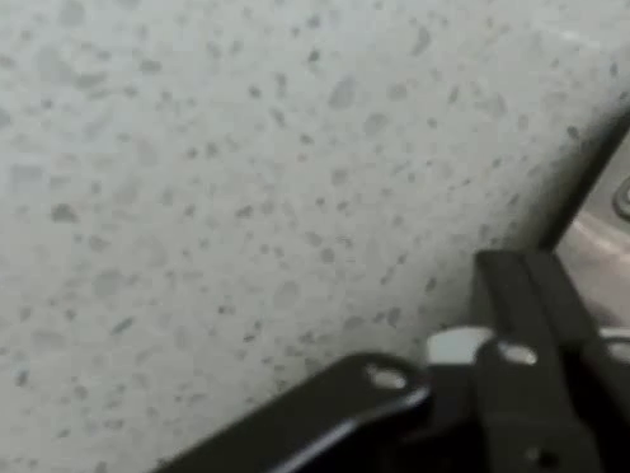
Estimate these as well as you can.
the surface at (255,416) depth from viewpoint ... 0.113 m.
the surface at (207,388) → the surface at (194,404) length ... 0.003 m.
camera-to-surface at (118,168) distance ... 0.125 m.
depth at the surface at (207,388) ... 0.150 m.
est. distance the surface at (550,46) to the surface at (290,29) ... 0.062 m.
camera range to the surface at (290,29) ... 0.134 m.
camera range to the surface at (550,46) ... 0.172 m.
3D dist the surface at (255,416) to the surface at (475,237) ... 0.080 m.
